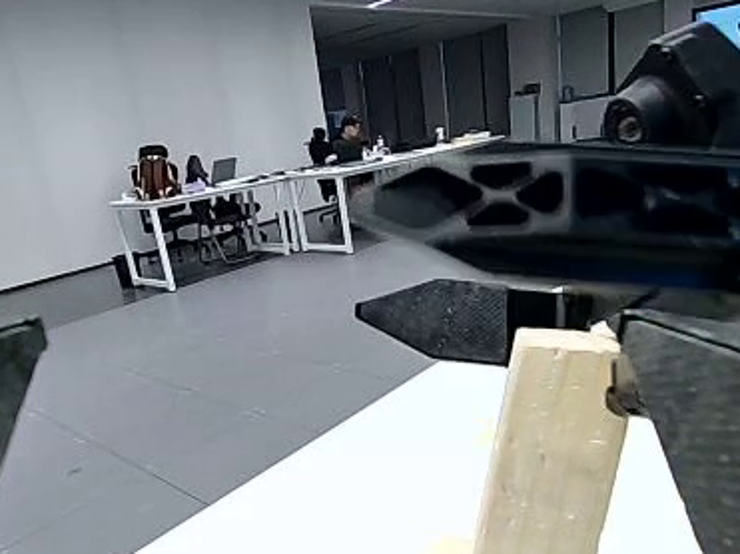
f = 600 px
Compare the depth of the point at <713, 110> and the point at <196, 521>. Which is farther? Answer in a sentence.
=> The point at <196, 521>, it's more distant.
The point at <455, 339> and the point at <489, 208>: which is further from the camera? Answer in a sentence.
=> The point at <455, 339> sits farther back.
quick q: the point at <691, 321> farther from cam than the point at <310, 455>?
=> No
